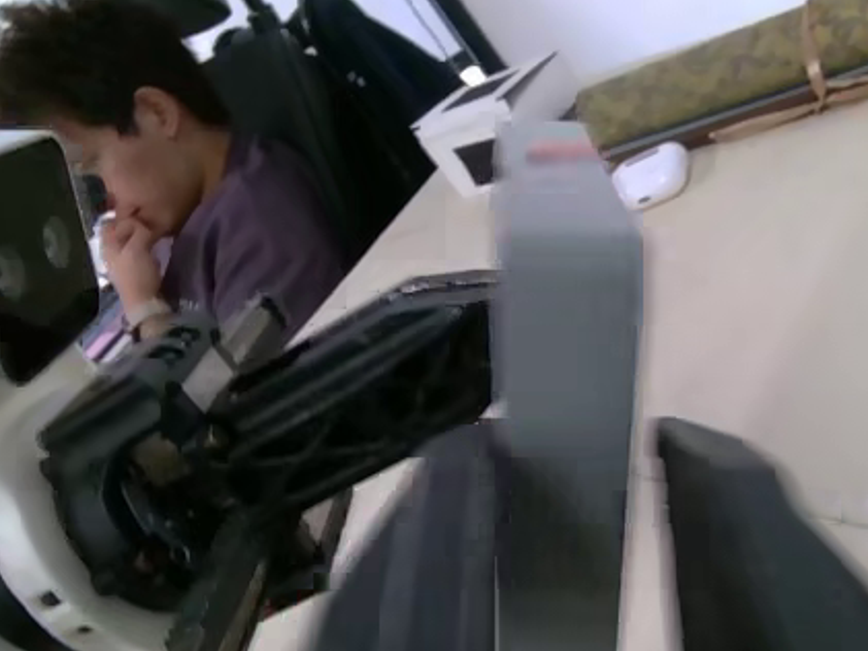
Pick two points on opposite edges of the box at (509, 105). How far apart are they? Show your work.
Physical span ≈ 14.1 cm
Edges: (438, 168), (562, 59)
Span in pixels = √((562 - 438)² + (168 - 59)²) = 165 px
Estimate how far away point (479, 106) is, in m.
0.622
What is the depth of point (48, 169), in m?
0.141
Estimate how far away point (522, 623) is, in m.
0.102
